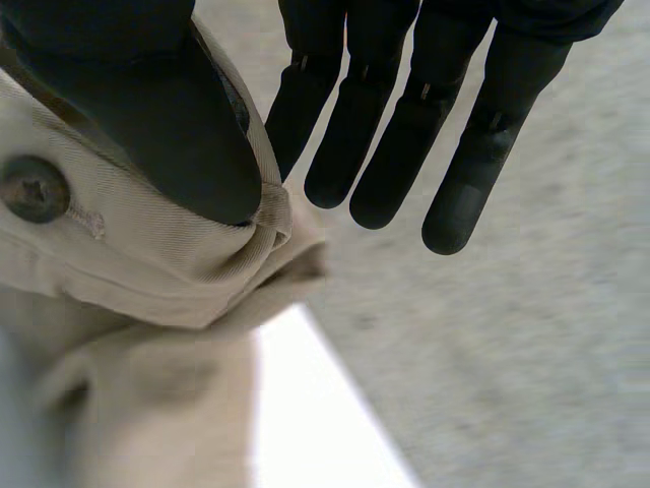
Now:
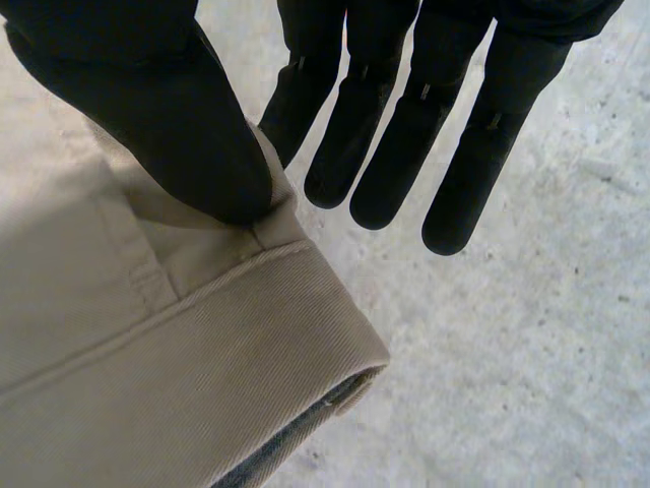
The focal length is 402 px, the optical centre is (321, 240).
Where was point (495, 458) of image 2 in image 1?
[512, 369]
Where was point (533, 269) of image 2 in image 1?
[612, 237]
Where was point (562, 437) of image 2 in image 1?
[574, 373]
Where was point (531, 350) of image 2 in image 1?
[580, 300]
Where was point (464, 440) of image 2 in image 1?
[492, 348]
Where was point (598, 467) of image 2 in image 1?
[594, 403]
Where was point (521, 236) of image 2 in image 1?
[615, 205]
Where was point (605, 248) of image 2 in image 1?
out of view
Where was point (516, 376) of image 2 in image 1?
[557, 316]
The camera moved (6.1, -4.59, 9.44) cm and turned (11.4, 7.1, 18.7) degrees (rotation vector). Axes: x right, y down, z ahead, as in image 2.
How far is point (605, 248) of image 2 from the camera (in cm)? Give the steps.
Same point in image 1: out of view, so can't triangulate
Depth: about 46.5 cm
